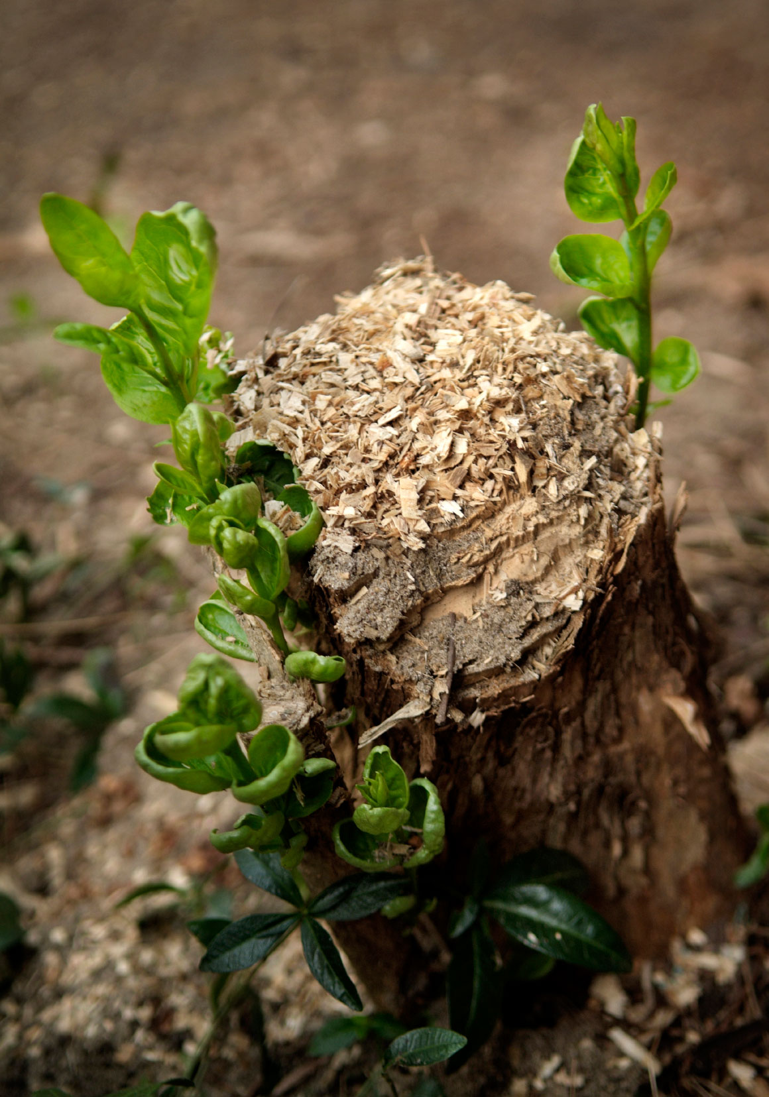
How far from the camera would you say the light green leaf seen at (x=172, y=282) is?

About 23.7 cm.

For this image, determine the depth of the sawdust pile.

About 26.1 cm.

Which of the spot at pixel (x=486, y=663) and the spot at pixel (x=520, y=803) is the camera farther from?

The spot at pixel (x=520, y=803).

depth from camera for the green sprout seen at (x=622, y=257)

About 27.8 cm.

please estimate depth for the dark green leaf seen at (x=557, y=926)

About 28.4 cm.

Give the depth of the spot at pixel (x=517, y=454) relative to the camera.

About 26.3 cm.

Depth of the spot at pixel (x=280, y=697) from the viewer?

About 25.4 cm.

